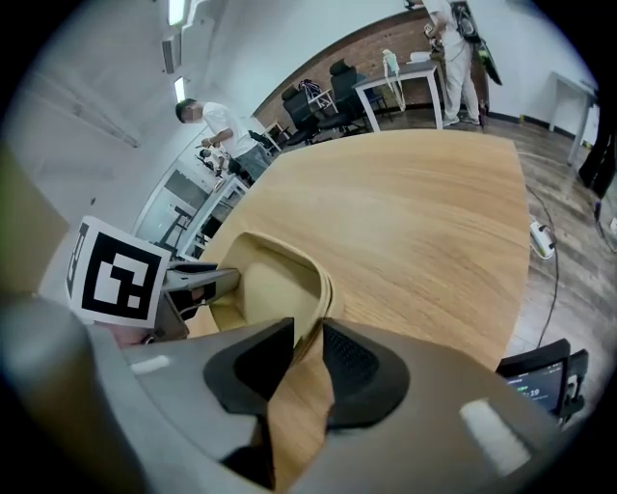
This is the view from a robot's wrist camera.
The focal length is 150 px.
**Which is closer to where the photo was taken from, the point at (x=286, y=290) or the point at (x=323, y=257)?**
Going with the point at (x=286, y=290).

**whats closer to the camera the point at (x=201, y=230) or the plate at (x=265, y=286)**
the plate at (x=265, y=286)

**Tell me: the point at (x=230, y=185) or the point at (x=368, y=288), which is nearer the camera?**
It's the point at (x=368, y=288).

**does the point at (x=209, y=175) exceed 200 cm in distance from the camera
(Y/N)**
Y

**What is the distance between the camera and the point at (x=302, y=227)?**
25.3 cm, roughly.

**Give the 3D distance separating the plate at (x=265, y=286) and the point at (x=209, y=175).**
~496.0 cm

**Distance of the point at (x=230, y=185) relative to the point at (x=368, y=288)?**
178.0 cm or so.

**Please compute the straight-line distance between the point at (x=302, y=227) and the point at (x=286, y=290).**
The distance is about 13.4 cm.

